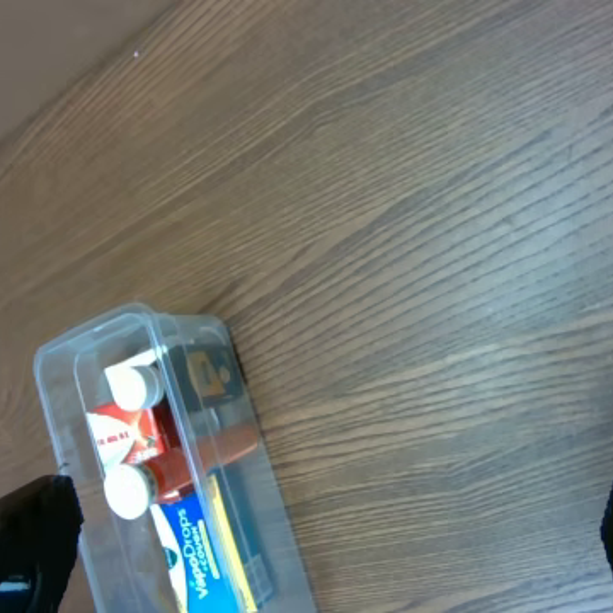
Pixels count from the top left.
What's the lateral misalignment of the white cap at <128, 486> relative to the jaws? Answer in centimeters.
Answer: 16.4 centimeters to the left.
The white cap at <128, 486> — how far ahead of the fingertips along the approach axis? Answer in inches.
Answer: Still 10.3 inches.
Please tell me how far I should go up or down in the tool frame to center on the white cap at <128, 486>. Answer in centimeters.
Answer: It's 23.9 centimeters down in the gripper's frame.
